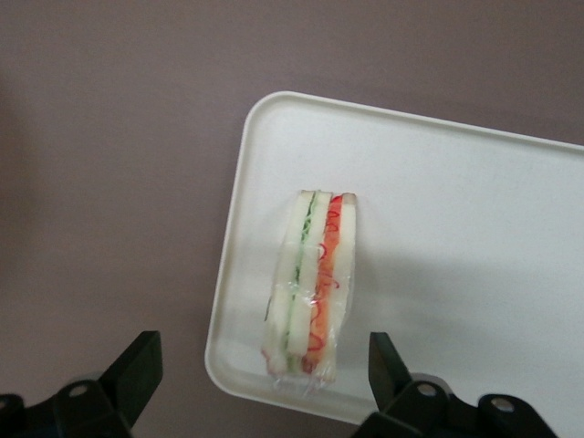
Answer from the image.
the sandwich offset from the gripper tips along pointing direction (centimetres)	7
